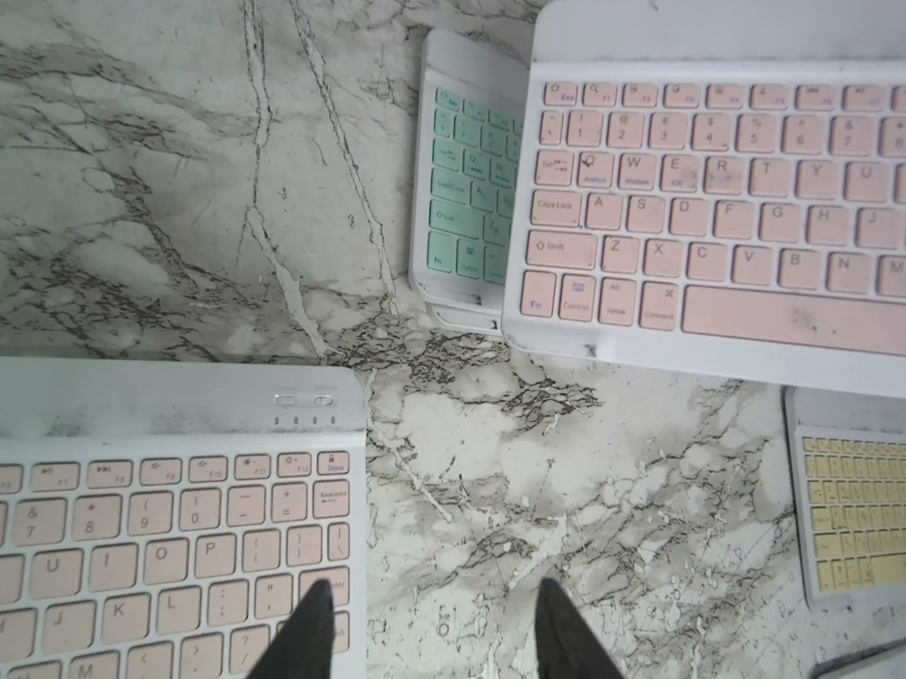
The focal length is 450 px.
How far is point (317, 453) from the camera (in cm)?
19.4
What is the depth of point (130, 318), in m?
0.179
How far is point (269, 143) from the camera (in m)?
0.213
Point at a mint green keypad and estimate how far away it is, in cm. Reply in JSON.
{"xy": [477, 131], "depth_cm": 25.7}
